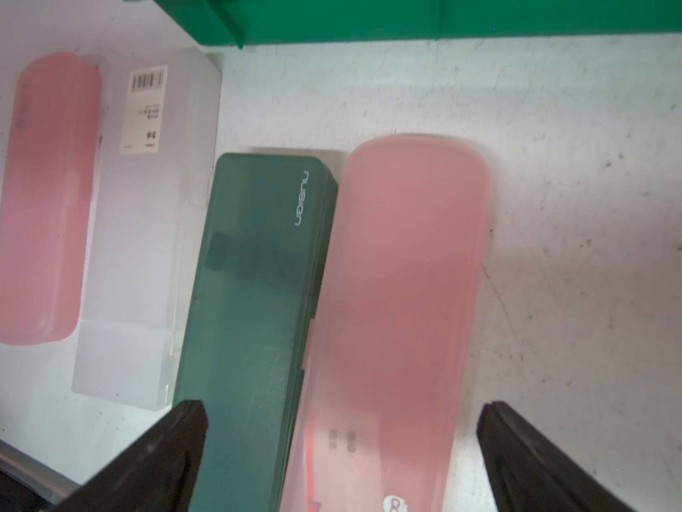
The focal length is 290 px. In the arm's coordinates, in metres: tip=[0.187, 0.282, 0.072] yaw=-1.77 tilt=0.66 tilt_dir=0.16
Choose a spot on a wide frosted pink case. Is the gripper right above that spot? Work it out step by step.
Wide frosted pink case: pixel (391, 326)
Going straight down, the gripper lands at: (380, 380)
Offset right in the image ≈ 0.006 m
Offset up in the image ≈ 0.025 m
Image right, in the arm's axes = (cos(yaw), sin(yaw)) = (cos(-1.77), sin(-1.77)) = (-0.198, -0.980)
Image up, in the arm's axes = (-sin(yaw), cos(yaw)) = (0.980, -0.198)
Move = offset right × image right + offset up × image up = 0.006 × (-0.198, -0.980) + 0.025 × (0.980, -0.198) = (0.023, -0.011) m
Goal = tip + move = (0.187, 0.282) + (0.023, -0.011) = (0.210, 0.271) m
Distance to move = √(0.023² + (-0.011)²) = 0.025 m
Lined up (within 0.02 m)? 0.025 ≥ 0.02, so no
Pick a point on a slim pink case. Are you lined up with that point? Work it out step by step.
Slim pink case: pixel (33, 306)
Going straight down, the gripper lands at: (380, 380)
Offset right in the image ≈ -0.255 m
Offset up in the image ≈ 0.032 m
Image right, in the arm's axes = (cos(yaw), sin(yaw)) = (cos(-1.77), sin(-1.77)) = (-0.198, -0.980)
Image up, in the arm's axes = (-sin(yaw), cos(yaw)) = (0.980, -0.198)
Move = offset right × image right + offset up × image up = -0.255 × (-0.198, -0.980) + 0.032 × (0.980, -0.198) = (0.082, 0.244) m
Goal = tip + move = (0.187, 0.282) + (0.082, 0.244) = (0.269, 0.526) m
Distance to move = √(0.082² + 0.244²) = 0.257 m
Lined up (within 0.02 m)? 0.257 ≥ 0.02, so no
